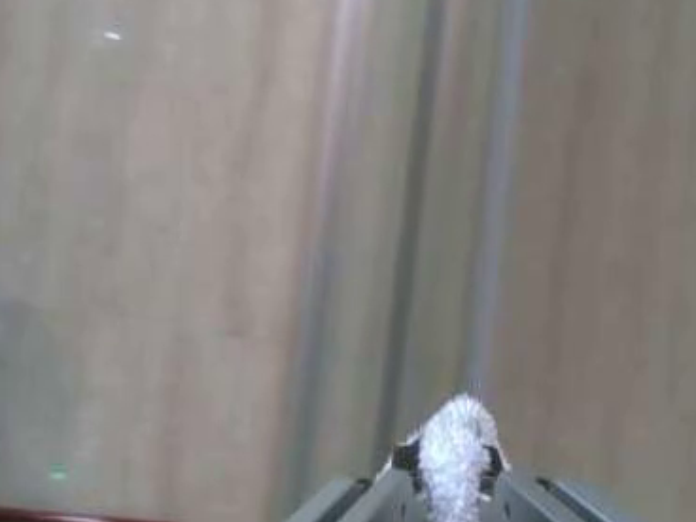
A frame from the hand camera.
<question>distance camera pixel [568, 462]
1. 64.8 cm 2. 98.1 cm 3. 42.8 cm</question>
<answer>2</answer>
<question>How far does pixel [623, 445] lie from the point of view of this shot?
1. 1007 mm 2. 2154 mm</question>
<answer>1</answer>
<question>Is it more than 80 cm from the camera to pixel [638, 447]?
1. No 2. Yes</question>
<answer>2</answer>
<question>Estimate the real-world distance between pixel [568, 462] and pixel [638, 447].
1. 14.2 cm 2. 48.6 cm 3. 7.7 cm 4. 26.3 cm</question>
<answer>1</answer>
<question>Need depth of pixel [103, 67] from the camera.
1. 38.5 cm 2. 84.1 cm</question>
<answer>2</answer>
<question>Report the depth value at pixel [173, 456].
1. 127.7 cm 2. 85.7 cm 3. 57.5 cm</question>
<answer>2</answer>
